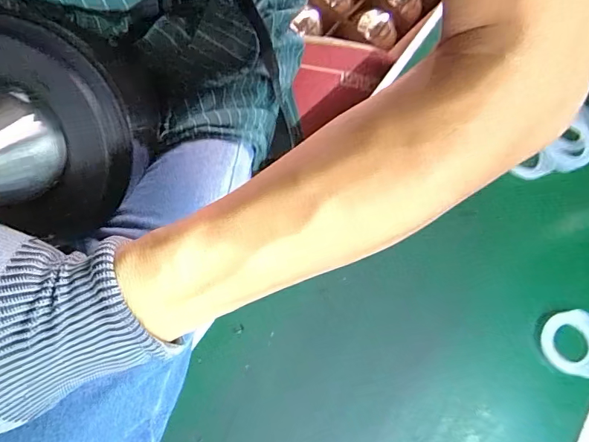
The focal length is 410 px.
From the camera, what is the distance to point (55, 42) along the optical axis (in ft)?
0.65

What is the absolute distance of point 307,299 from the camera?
393mm

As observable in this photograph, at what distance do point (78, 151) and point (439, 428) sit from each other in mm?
364

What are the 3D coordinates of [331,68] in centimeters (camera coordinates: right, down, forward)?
(4.4, -18.8, 52.0)

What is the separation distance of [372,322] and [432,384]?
0.07 m

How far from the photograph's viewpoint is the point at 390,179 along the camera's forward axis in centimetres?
16.3

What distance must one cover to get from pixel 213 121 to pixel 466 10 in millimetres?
200

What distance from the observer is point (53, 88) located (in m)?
0.20

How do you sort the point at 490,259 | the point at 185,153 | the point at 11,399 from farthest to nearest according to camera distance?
the point at 490,259
the point at 185,153
the point at 11,399

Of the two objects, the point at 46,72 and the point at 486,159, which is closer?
the point at 486,159

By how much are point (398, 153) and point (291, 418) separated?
27.7 centimetres

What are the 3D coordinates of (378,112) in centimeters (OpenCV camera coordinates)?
(3.4, -4.5, 17.8)

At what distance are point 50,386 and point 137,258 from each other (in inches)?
2.61

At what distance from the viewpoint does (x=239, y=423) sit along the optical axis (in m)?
0.34

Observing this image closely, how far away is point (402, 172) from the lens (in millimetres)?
163

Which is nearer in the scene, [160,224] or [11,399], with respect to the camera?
[11,399]

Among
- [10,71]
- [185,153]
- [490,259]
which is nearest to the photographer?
[10,71]

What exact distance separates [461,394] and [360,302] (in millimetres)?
118

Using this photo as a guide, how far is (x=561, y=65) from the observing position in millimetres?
166

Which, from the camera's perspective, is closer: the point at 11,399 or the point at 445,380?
the point at 11,399

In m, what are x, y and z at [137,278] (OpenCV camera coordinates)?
(-0.064, 0.023, 0.162)

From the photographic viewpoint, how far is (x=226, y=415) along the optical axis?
0.34 m

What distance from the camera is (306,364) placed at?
374 millimetres
